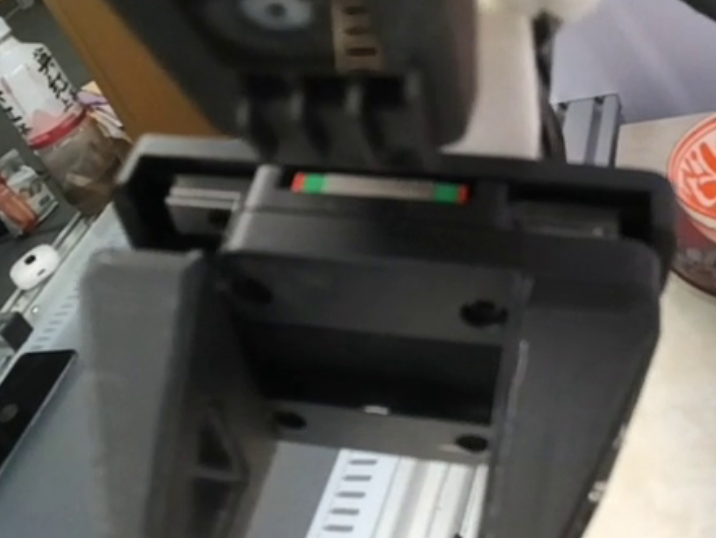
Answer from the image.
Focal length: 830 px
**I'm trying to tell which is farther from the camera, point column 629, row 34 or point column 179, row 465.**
point column 629, row 34

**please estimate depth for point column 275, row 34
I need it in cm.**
8.5 cm

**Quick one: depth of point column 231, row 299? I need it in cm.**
14.2 cm

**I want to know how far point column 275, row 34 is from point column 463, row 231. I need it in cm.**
5.5 cm

